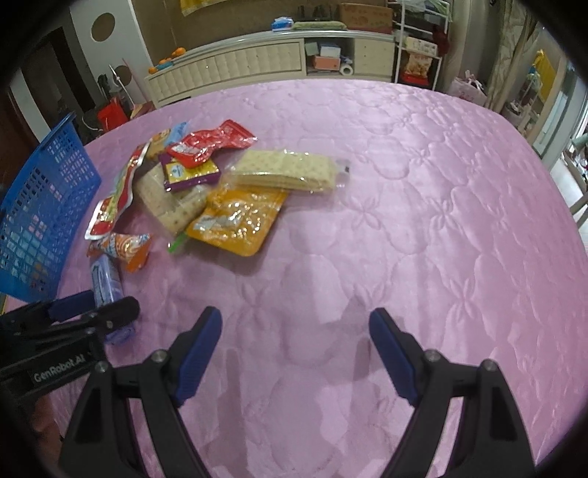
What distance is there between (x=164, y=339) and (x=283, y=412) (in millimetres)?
94

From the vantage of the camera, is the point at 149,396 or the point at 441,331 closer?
the point at 149,396

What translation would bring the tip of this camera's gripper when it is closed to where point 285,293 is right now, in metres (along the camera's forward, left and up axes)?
(0.012, 0.007, 0.009)

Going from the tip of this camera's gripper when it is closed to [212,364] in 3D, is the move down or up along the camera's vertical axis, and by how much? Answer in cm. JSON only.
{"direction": "down", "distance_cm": 3.5}

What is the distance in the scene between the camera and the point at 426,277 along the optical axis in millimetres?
136

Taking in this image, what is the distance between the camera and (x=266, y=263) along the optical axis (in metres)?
0.15

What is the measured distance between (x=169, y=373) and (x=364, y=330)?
0.11m

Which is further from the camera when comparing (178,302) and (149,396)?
(178,302)

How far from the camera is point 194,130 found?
0.26 m

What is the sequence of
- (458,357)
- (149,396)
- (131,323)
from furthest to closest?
(131,323), (458,357), (149,396)

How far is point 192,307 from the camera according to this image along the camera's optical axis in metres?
0.14

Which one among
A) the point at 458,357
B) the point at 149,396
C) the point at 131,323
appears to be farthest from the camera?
the point at 131,323

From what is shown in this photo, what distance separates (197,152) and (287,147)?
92 mm

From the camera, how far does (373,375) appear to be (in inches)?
4.39

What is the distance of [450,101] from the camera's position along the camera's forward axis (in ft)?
0.87

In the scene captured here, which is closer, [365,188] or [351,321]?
[351,321]

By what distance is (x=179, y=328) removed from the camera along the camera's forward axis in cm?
13.3

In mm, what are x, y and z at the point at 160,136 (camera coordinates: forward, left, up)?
(225, 174, 146)

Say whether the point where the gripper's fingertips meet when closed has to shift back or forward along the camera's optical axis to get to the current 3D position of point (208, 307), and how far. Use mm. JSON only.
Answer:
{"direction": "back", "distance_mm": 21}

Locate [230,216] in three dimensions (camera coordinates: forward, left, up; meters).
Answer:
(0.164, 0.049, 0.025)

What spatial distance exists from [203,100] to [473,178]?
42.4cm

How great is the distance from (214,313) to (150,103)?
221.3cm

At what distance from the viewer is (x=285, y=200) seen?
0.580 feet

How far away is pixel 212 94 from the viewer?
1.042ft

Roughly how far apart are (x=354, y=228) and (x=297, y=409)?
0.418 feet

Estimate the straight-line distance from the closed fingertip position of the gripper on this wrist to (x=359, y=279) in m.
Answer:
0.05

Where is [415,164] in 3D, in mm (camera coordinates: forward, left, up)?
(188, -119, 84)
